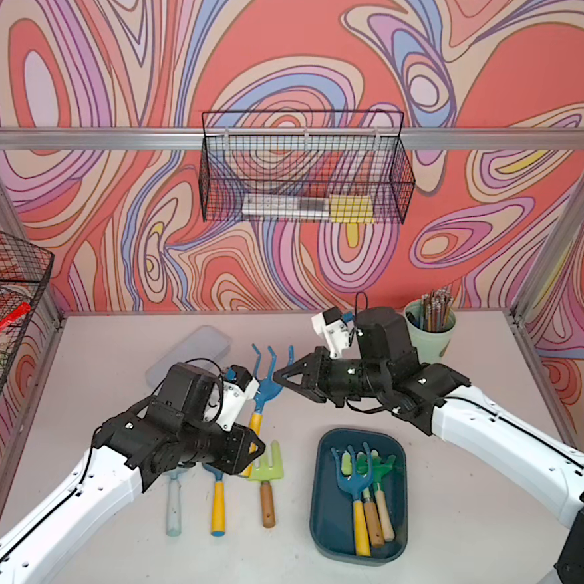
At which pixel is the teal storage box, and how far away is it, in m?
(332, 522), 0.869 m
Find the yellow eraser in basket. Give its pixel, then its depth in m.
(360, 204), 0.927 m
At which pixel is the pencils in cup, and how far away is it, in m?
(436, 304), 0.995 m
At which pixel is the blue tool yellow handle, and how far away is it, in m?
(355, 483), 0.926 m
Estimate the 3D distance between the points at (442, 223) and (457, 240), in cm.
7.1
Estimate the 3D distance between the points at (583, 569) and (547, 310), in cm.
85.4
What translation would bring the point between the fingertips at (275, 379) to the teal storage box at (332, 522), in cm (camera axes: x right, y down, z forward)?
10.2, 25.8, 8.9
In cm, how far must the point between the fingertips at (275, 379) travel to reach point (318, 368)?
11.1
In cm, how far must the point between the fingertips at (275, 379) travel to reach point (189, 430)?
19.4
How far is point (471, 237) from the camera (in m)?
1.114
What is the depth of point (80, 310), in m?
1.269
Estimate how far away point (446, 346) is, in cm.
103.7
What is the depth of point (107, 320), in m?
1.255
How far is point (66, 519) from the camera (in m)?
0.465
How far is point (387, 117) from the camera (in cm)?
91.6
